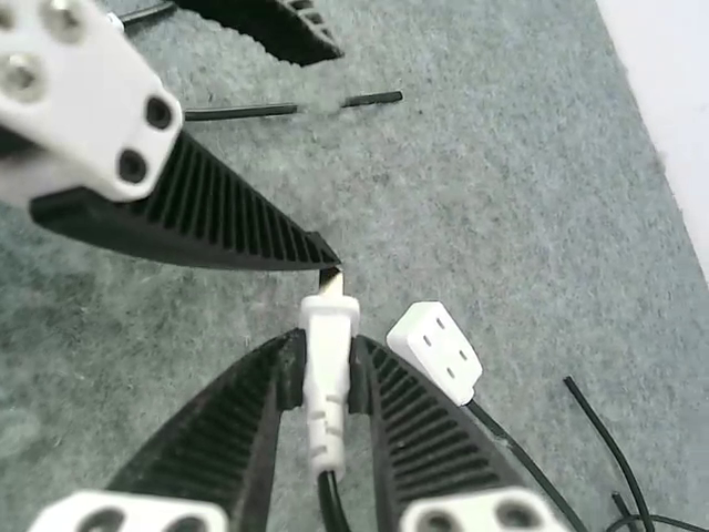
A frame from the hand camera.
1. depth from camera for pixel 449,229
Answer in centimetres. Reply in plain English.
29.3 cm, roughly.
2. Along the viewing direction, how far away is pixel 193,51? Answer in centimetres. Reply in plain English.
That's 24.0 cm.
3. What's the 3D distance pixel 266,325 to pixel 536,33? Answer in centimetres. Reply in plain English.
About 29.9 cm.
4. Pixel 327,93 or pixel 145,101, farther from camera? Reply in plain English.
It would be pixel 327,93.
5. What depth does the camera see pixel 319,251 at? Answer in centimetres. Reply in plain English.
That's 12.5 cm.
